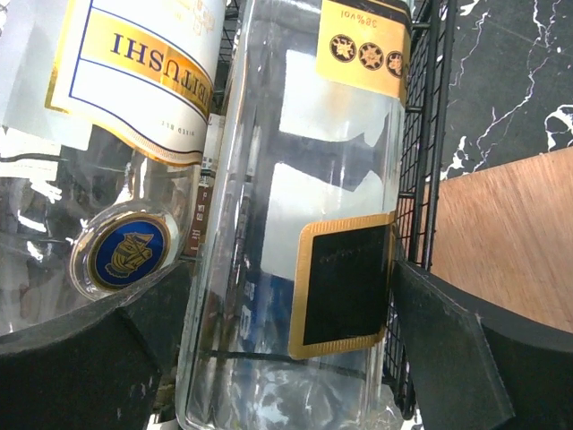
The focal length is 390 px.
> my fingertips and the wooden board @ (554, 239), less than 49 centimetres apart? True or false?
True.
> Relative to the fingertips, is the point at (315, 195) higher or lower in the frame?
Higher.
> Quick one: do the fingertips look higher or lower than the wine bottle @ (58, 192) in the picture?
Lower.
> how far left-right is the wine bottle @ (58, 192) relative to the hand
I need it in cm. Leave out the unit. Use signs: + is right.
-7.2
